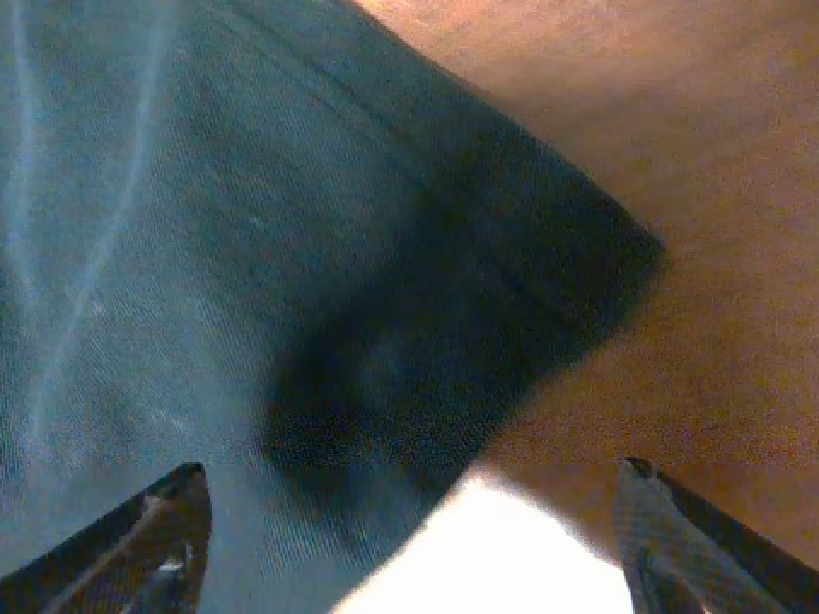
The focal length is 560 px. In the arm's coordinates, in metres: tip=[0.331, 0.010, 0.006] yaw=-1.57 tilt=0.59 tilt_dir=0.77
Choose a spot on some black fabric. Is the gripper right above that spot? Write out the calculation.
Black fabric: at (239, 261)
Spot straight below the gripper: (446, 476)
Error right in the image ≈ -0.048 m
Error up in the image ≈ 0.044 m
Image right, in the arm's axes = (cos(yaw), sin(yaw)) = (cos(-1.57), sin(-1.57)) = (0.001, -1.000)
Image up, in the arm's axes = (-sin(yaw), cos(yaw)) = (1.000, 0.001)
Move = error right × image right + error up × image up = -0.048 × (0.001, -1.000) + 0.044 × (1.000, 0.001) = (0.044, 0.048) m
New position = tip + move = (0.331, 0.010) + (0.044, 0.048) = (0.375, 0.058) m
Distance to move = √(0.044² + 0.048²) = 0.065 m
Lined up (within 0.02 m)? 0.065 ≥ 0.02, so no
